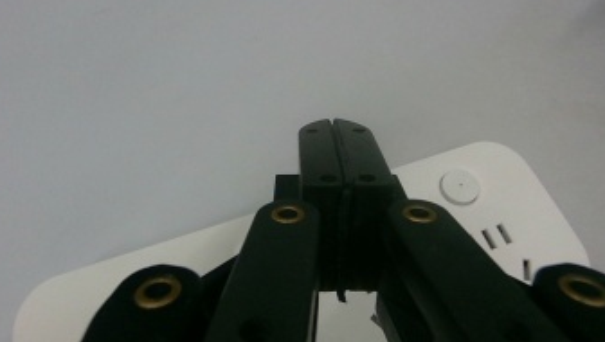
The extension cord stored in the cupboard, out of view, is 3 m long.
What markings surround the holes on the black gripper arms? The holes are surrounded by brass-coloured rings.
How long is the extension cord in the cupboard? The extension cord in the cupboard is 3 m long.
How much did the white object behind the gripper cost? Can't tell from the photo.
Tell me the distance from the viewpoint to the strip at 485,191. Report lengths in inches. 5.9 inches.
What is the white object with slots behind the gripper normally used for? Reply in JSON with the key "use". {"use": "supplying electricity to plugged-in devices"}
